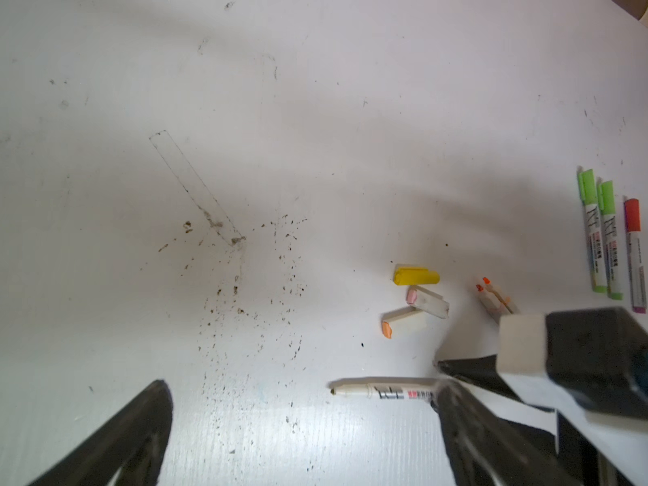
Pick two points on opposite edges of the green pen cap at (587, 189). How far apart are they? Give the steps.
True span ~ 3.9 cm
Opposite edges: (584, 171), (590, 203)
Span in pixels = sqrt((590 - 584)**2 + (203 - 171)**2) = 33 px
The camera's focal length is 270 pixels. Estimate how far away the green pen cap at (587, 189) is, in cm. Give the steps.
Distance from the camera = focal length * true span / span in pixels = 270 * 3.9 / 33 = 31.9 cm
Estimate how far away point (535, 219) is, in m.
0.303
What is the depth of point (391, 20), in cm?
26.3
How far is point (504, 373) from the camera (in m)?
0.124
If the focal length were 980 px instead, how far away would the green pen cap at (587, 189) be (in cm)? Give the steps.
Distance from the camera = focal length * true span / span in pixels = 980 * 3.9 / 33 = 115.8 cm
